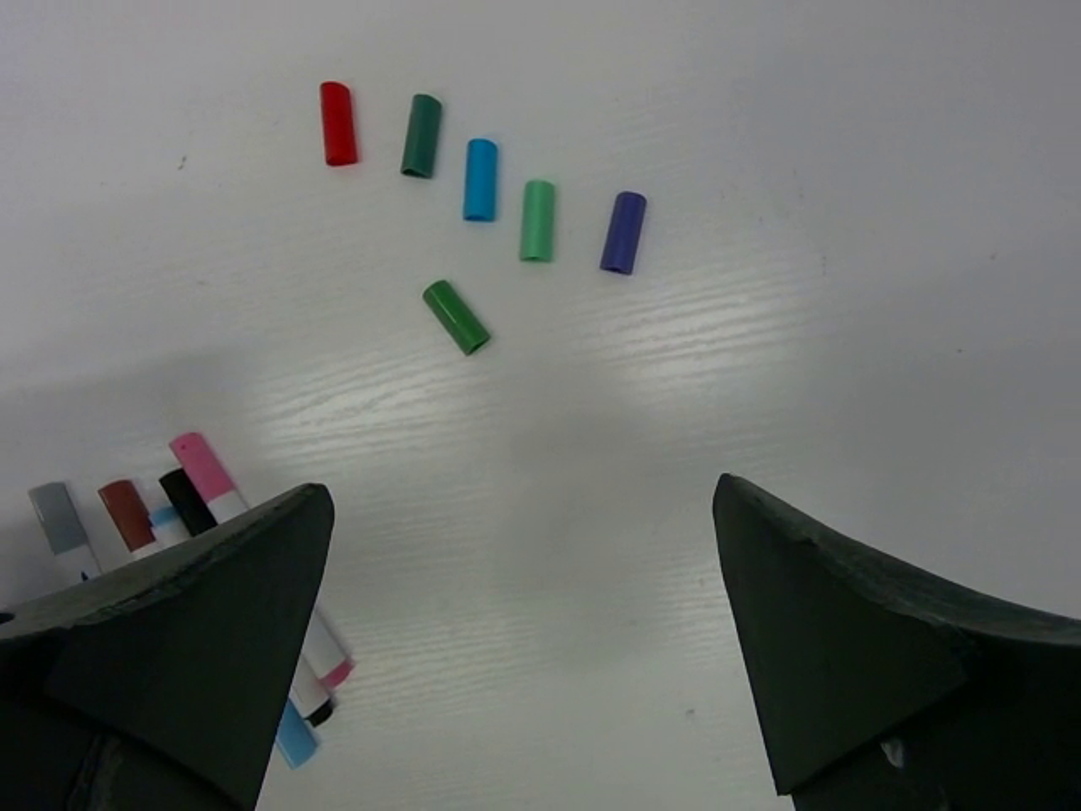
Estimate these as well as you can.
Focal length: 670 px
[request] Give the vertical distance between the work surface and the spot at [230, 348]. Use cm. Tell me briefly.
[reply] It's 0.0 cm up.
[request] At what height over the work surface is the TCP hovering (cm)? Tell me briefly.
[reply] The drop is 12.2 cm.
